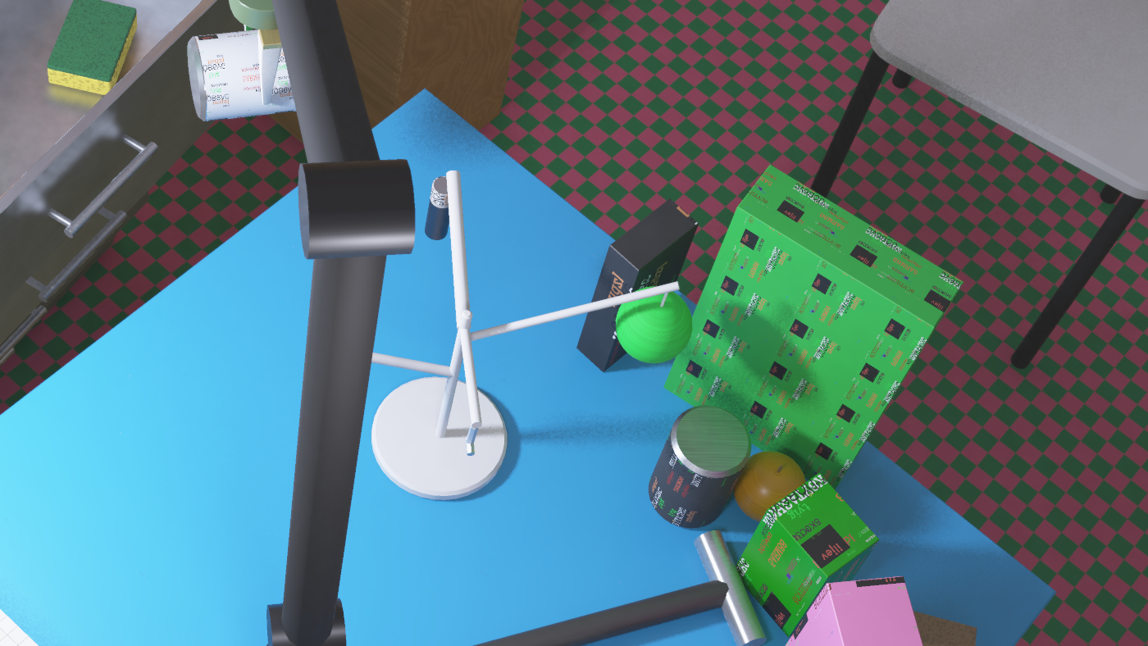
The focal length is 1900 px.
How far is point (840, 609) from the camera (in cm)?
151.0
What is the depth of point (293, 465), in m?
1.739
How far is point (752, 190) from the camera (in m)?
1.612
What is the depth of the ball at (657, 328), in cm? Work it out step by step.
Physical size ~ 6.5 cm
Endpoints: (618, 339), (691, 320)
Apparent size = sqrt((691 - 618)**2 + (339 - 320)**2) = 75 px
Depth = focal length * physical size / apparent size = 1900 * 6.5 / 75 = 164.7 cm
